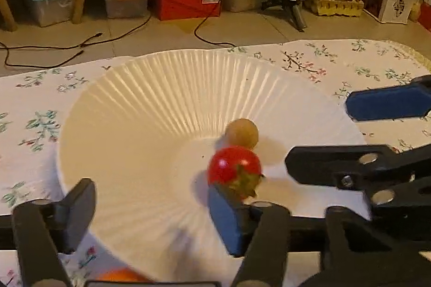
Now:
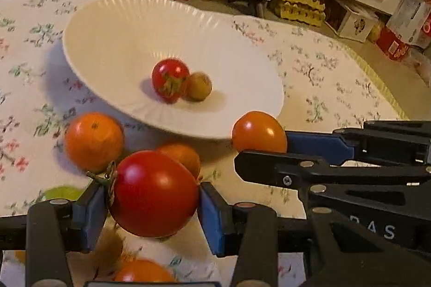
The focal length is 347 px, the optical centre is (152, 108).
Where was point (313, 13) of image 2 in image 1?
[351, 3]
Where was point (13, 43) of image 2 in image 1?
[5, 151]
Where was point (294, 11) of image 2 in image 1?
[331, 5]
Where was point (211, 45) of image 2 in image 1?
[266, 103]
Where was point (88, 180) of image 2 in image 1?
out of view
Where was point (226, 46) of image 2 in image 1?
[285, 101]
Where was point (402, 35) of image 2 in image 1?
out of view
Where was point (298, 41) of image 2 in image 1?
[361, 60]
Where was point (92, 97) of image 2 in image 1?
hidden
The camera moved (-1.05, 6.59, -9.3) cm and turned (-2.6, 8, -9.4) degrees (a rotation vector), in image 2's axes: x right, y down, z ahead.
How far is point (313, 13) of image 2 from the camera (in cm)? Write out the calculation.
Match in image 1: (351, 3)
Lens distortion: too large to triangulate
Depth by eye ≈ 146.6 cm
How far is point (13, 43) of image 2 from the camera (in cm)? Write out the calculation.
Match in image 1: (5, 151)
Lens distortion: too large to triangulate
Depth by eye ≈ 32.8 cm
